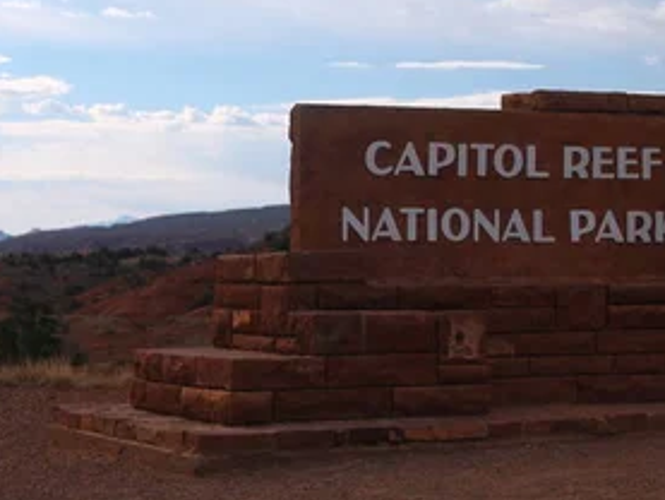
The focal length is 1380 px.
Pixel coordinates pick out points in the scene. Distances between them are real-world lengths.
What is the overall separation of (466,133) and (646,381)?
265 cm

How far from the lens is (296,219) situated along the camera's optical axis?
37.3ft

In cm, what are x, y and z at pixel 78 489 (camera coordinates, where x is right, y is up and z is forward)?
(-177, -166, 962)

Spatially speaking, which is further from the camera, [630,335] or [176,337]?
[176,337]

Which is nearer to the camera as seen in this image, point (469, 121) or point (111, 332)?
point (469, 121)

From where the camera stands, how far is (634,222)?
12636 millimetres

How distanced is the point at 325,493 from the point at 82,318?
30683mm

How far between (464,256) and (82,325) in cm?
2641

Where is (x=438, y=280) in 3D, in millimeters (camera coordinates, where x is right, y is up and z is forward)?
(901, -255, 11832)

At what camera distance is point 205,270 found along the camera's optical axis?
1783 inches

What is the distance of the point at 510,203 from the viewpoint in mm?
12132

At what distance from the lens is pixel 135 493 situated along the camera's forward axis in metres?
9.27

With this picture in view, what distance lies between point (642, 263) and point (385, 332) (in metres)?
3.13

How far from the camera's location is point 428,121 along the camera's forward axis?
11.8 m

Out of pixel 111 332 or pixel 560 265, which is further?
pixel 111 332

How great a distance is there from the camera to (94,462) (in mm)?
10790

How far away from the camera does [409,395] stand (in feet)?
35.5

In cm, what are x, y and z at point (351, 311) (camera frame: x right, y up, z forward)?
(15, -48, 1089)

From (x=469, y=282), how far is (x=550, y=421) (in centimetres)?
146

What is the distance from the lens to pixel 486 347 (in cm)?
1125

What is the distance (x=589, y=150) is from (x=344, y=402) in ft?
11.6
